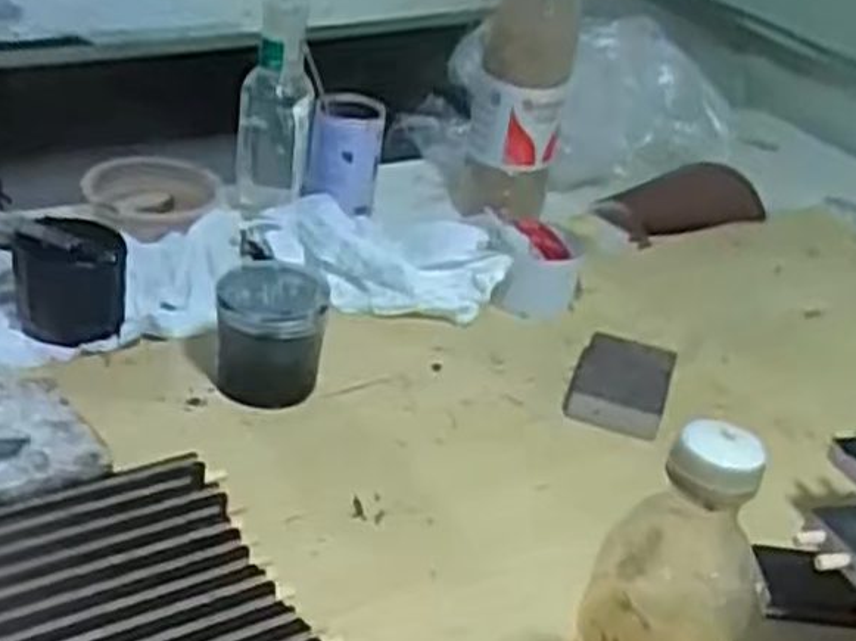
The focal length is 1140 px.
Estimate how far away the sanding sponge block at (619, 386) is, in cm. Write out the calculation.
Opposite edges: (572, 371), (667, 398)
Actual span ≈ 7.7 cm
Span in the image = √((667 - 572)² + (398 - 371)²) = 99 px
Depth = focal length · actual span / span in the image = 1140 · 7.7 / 99 = 88.7 cm
